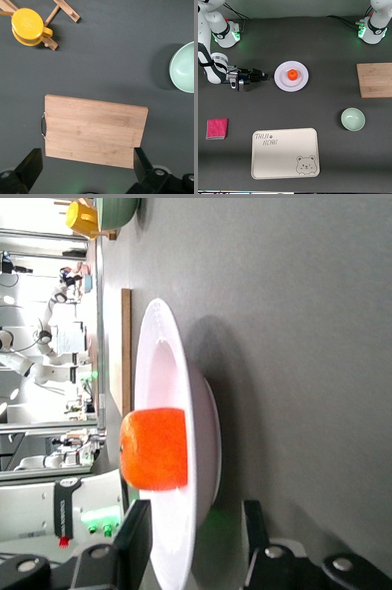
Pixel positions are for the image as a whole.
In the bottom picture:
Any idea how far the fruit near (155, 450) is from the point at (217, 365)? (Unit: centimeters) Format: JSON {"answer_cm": 7.3}
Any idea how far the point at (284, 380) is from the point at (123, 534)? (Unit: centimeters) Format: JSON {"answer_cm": 9.7}
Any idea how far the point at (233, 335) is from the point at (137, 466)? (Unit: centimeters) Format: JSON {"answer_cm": 11.4}
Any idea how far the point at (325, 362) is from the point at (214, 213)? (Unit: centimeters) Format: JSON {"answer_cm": 16.5}
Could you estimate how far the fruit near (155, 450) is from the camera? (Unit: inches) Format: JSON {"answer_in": 10.7}
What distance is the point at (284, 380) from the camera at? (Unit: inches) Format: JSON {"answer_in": 7.0}
